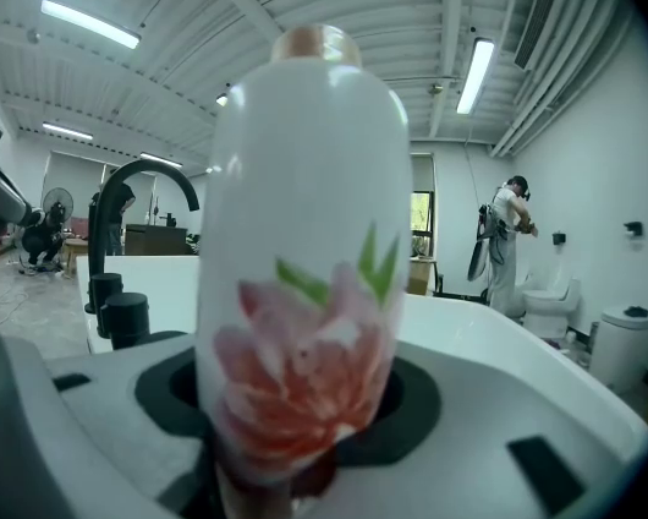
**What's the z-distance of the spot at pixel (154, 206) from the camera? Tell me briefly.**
Approximately 4.03 m.

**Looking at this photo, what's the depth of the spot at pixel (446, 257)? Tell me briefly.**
Around 2.98 m.

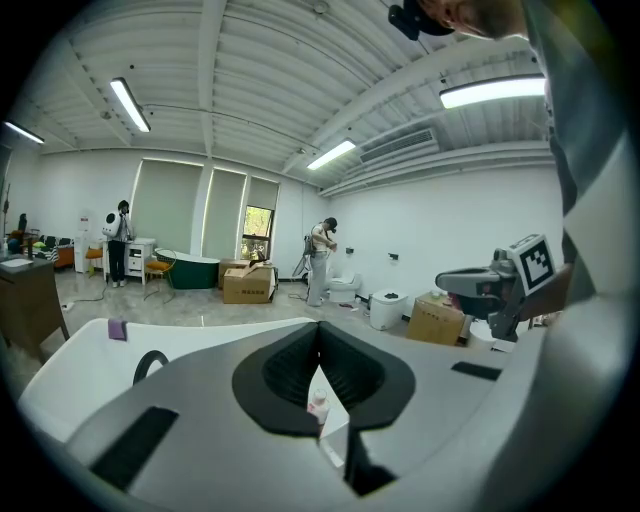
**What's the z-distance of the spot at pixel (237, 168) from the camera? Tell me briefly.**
Approximately 2.89 m.

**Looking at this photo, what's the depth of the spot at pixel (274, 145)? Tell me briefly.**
Around 2.43 m.

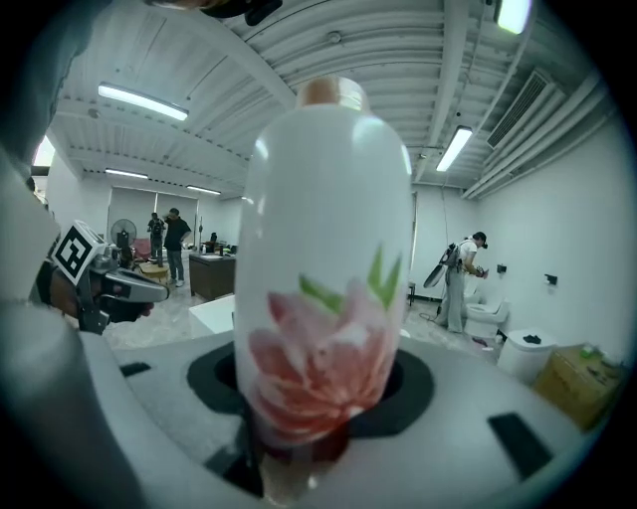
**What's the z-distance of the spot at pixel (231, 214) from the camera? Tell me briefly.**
Approximately 4.67 m.

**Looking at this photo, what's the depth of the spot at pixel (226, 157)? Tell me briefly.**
Around 2.48 m.

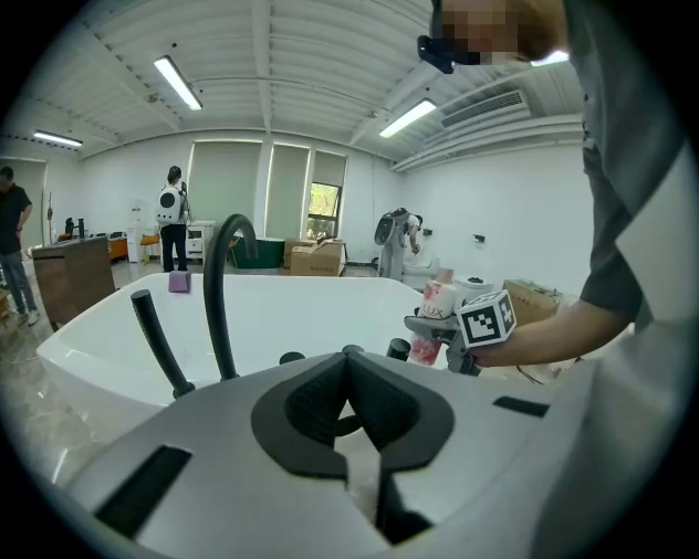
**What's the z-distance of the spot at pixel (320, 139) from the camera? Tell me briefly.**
Approximately 2.87 m.

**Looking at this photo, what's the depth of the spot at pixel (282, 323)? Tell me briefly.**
Around 0.83 m.

